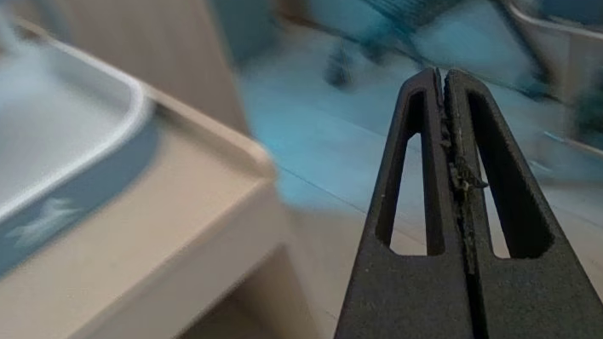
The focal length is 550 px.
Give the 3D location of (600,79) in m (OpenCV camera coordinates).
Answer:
(0.858, -0.257, 1.456)

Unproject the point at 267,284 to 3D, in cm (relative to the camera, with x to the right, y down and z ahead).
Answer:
(-4.5, 16.1, 82.3)

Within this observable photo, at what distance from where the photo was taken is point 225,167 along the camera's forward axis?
623 mm

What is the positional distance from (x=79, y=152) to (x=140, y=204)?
0.427 feet

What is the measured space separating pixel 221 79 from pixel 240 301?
579 mm

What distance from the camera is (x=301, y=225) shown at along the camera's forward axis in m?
1.713

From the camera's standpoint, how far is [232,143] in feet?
1.986

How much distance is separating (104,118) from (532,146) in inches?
56.63

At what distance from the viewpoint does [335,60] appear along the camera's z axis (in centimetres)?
220.0

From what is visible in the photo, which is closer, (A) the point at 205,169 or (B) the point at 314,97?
(A) the point at 205,169

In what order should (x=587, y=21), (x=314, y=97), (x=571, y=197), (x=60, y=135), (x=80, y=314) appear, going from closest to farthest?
(x=80, y=314)
(x=60, y=135)
(x=587, y=21)
(x=571, y=197)
(x=314, y=97)

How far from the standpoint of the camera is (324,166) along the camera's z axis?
75.46 inches

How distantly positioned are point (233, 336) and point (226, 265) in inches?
18.52

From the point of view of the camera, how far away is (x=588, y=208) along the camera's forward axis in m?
1.558

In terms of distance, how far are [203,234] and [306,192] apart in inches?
50.45

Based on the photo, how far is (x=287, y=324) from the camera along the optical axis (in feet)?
2.892

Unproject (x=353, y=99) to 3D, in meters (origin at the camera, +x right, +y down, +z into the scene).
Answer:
(0.208, -0.282, 2.171)

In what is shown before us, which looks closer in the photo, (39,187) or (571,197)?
(39,187)

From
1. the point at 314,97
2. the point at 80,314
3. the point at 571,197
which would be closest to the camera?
the point at 80,314

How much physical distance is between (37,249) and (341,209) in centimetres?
122.4

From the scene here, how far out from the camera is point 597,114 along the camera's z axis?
1510 millimetres

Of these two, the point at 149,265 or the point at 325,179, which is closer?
the point at 149,265

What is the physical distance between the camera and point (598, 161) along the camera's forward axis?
5.447 feet
